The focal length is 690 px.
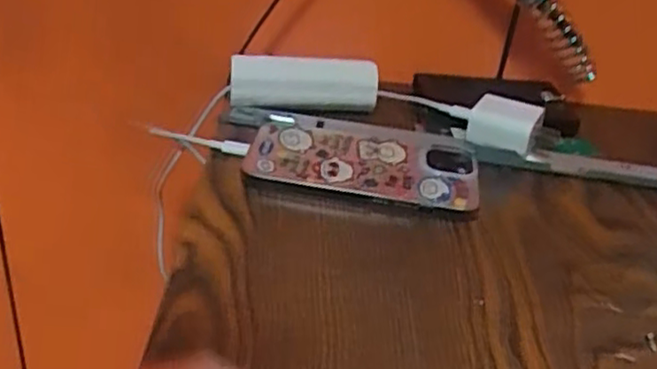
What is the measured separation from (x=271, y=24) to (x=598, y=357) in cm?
28.5

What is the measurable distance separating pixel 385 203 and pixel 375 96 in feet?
0.317

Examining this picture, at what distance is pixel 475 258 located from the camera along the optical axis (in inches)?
14.49

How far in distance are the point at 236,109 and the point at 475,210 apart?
172 millimetres

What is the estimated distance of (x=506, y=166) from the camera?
17.22 inches

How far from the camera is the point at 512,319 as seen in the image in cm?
33.2

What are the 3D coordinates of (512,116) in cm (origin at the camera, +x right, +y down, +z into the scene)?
(11.4, -4.2, 43.1)

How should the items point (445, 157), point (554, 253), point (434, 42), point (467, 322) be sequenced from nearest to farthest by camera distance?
1. point (467, 322)
2. point (554, 253)
3. point (445, 157)
4. point (434, 42)

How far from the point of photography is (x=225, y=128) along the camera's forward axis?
0.458m

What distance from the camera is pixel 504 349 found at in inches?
12.50

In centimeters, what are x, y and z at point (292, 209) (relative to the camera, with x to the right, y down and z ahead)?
(-2.1, 1.4, 39.6)

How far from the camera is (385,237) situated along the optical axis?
37.9 cm

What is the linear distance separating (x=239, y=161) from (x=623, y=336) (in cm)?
22.8

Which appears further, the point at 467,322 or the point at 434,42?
the point at 434,42

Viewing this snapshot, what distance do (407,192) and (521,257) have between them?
72mm

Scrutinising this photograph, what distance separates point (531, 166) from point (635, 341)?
0.140 m

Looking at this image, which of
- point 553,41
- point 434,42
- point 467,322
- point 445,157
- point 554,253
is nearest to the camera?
point 467,322

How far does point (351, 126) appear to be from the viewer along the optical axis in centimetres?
45.3

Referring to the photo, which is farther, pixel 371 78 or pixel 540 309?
pixel 371 78

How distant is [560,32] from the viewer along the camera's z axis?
0.469 meters

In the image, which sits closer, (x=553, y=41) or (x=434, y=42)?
(x=553, y=41)

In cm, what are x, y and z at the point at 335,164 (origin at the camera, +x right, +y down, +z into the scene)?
(0.4, -1.2, 40.7)

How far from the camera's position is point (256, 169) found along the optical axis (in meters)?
0.403
